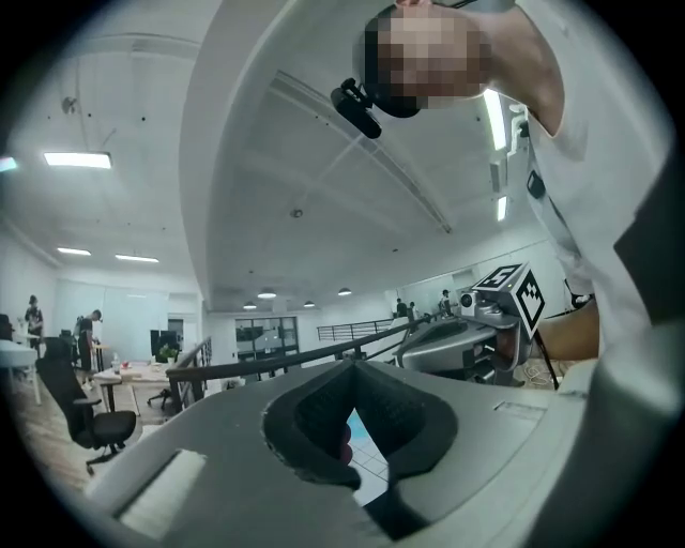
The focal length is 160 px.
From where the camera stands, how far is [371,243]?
4565 mm

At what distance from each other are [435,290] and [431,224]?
2645mm

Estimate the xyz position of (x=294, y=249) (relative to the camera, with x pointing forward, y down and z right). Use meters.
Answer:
(4.134, -0.654, -1.334)

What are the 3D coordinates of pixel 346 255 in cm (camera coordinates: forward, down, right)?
(477.9, -57.8, 1.9)

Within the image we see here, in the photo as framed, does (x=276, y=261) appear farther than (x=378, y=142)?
Yes

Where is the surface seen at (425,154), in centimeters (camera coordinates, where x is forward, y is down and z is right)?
(196.7, -180.9, 119.9)

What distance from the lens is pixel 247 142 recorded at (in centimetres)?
153.8

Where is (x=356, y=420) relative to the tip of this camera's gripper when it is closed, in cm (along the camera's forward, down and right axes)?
(48.0, 60.8, 4.3)

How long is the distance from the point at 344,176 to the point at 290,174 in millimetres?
837

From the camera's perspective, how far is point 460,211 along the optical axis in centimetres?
349.7

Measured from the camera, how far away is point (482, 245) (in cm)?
405.7

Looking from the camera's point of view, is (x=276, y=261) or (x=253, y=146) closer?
(x=253, y=146)

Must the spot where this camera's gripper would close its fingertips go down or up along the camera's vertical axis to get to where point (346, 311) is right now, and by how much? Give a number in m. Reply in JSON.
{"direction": "down", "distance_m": 1.462}

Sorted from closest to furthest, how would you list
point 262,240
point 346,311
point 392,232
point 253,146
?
point 253,146
point 262,240
point 392,232
point 346,311

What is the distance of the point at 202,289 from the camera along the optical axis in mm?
2794

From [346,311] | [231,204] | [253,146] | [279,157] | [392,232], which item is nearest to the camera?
[253,146]

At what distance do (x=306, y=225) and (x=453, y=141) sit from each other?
3.075m

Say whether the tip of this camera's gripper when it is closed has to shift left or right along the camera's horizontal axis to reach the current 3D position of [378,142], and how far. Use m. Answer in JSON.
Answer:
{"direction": "right", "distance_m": 0.407}

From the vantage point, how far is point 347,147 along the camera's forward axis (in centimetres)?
153.6

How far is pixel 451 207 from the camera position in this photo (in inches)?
130.26

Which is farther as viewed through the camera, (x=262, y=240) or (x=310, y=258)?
(x=310, y=258)

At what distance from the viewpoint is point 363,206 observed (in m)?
3.125

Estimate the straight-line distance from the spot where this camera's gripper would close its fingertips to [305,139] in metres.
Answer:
2.446

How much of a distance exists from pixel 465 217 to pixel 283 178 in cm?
459.5

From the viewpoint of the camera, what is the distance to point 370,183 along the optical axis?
2.574 m

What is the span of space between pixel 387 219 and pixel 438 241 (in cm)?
226.3

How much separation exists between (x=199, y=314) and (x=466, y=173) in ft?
23.875
